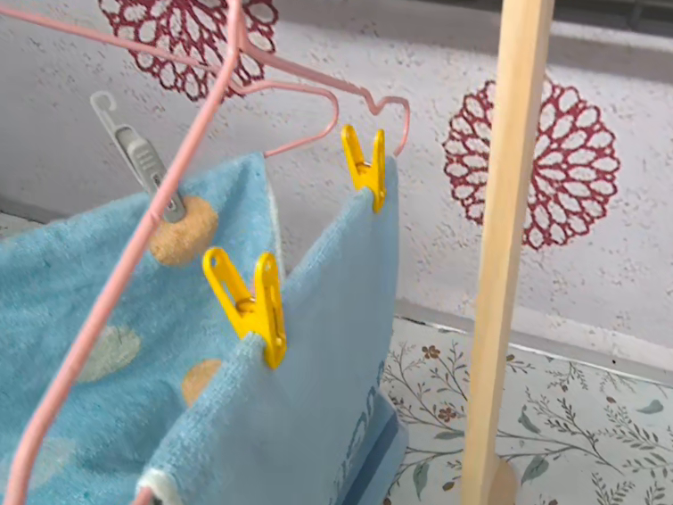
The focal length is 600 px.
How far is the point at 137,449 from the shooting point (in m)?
0.42

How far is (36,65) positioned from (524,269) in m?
0.60

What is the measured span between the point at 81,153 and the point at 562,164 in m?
0.59

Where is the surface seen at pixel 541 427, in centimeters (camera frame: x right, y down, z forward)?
(18.6, 14.7, 51.4)

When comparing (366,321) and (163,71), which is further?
(163,71)

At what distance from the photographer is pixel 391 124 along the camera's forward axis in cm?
60.2

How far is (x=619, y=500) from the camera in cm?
45.1

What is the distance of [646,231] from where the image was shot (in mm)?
528

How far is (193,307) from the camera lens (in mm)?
443

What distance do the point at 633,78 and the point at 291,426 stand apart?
38.3 centimetres

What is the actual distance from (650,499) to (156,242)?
0.41m

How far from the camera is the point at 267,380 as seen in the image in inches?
10.78

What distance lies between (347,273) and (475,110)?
0.882 ft

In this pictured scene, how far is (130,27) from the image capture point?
683 mm

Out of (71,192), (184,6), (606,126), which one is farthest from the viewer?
(71,192)

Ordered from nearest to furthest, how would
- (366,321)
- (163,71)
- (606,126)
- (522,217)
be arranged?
(522,217) → (366,321) → (606,126) → (163,71)

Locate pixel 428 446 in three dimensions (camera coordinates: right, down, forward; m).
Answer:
(0.083, 0.157, 0.516)

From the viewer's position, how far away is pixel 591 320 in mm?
606

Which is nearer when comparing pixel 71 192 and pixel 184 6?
pixel 184 6

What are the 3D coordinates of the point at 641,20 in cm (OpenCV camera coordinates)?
(19.7, -14.0, 35.5)

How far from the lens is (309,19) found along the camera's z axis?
58.4cm

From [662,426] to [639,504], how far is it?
88 mm

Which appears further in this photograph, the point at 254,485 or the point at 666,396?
the point at 666,396
